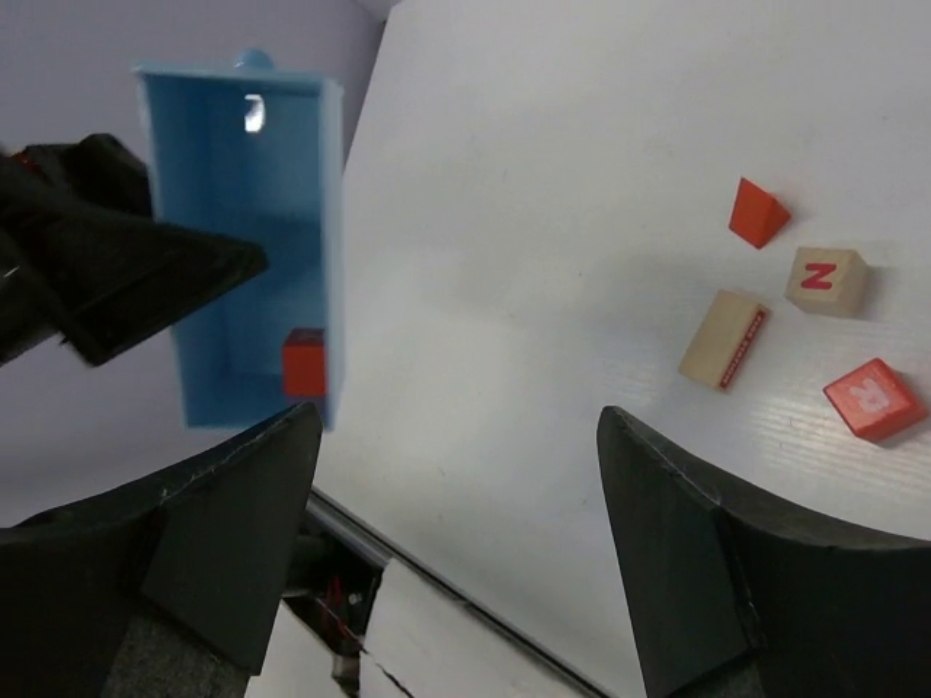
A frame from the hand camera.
Prompt: So in this shot, is the light blue tray at column 243, row 137 right or left of the plain tan block at column 719, row 348?
Response: left

Prompt: Using the plain tan block at column 719, row 348 as the origin, is the light blue tray at column 243, row 137 up or down along the image's vertical axis?
Response: up

Prompt: Would a finger opening of 1 centimeter be too small for the plain tan block at column 719, row 348?
Response: yes

